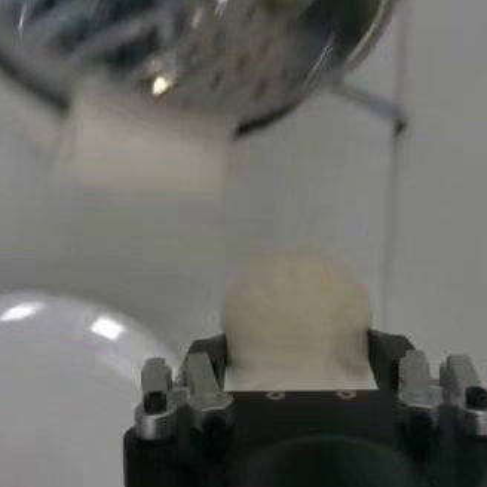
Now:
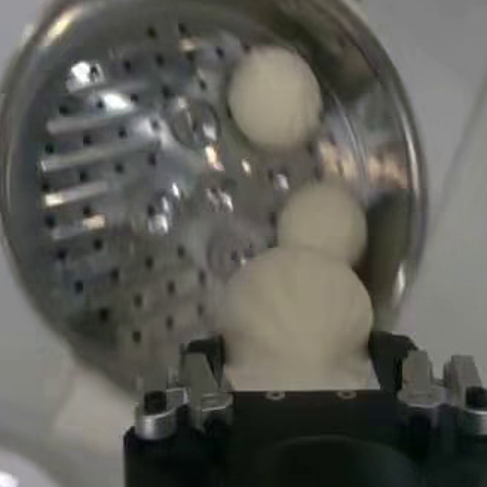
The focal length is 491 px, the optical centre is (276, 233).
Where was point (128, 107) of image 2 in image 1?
out of view
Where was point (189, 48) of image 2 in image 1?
out of view
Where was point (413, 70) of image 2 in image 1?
out of view
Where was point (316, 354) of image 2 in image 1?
moved
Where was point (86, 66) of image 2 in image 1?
out of view
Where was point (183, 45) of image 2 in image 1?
out of view
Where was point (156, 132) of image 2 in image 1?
out of view
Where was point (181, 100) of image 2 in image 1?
out of view
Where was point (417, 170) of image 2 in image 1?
out of view
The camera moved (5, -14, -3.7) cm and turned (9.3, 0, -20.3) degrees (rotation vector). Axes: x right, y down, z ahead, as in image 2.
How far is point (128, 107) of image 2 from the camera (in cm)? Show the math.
Same point in image 1: out of view, so can't triangulate
Estimated depth ≈ 35.1 cm
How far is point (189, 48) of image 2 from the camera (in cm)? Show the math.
Same point in image 1: out of view, so can't triangulate
Estimated depth ≈ 37.6 cm
